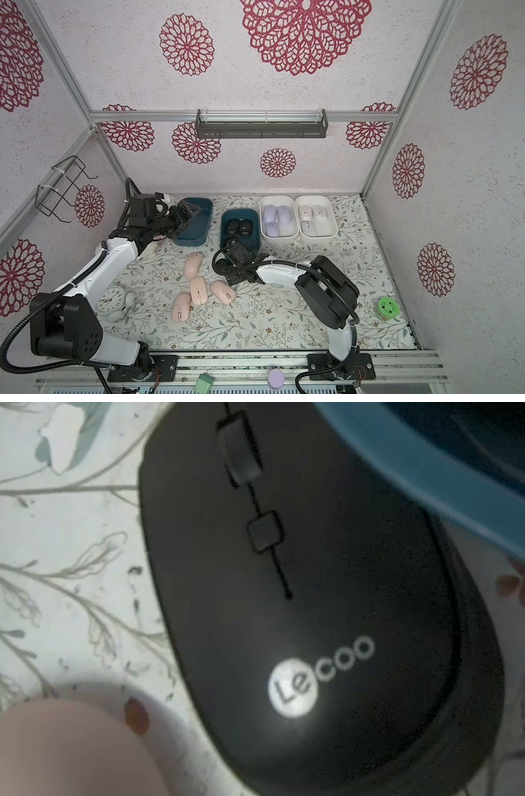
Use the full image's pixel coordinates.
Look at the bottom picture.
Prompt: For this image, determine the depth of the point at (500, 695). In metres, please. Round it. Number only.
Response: 0.10

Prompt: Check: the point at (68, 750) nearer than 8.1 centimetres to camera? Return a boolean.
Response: False

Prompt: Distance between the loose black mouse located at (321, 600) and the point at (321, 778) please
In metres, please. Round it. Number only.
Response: 0.03

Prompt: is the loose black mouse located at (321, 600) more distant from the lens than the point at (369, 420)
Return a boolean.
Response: True

